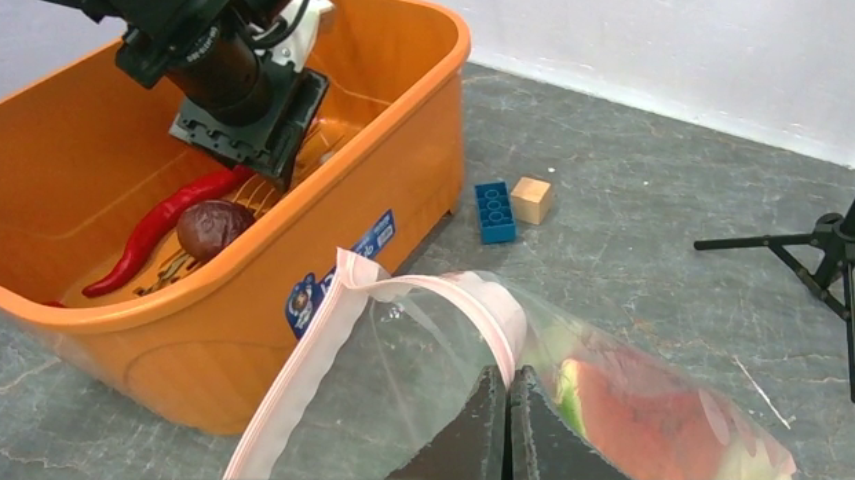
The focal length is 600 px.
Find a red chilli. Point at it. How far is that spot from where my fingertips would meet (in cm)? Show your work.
Where the fingertips would meet: pixel (509, 377), depth ≈ 15.0 cm
Red chilli: pixel (220, 183), depth ≈ 54.2 cm
Ahead = object depth - fingertip depth = 54.2 - 15.0 = 39.2 cm
Right of the fingertips ≈ -26.8 cm
Down from the fingertips ≈ -13.3 cm
Straight-line distance = √(ahead² + right² + down²) = √(39.2² + (-26.8)² + (-13.3)²) = 49.3 cm
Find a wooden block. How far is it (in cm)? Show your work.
Location: (533, 194)
Edge pixels: (525, 222), (536, 179)
Size in pixels = √((536 - 525)² + (222 - 179)²) = 44 px
Physical size ≈ 4.1 cm
Distance = focal length × physical size / size in pixels = 600 × 4.1 / 44 = 55.9 cm
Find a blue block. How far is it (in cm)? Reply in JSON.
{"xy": [496, 222], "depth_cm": 53.9}
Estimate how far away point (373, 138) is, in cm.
38.1
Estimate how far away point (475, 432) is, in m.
0.099
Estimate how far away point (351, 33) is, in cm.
53.5
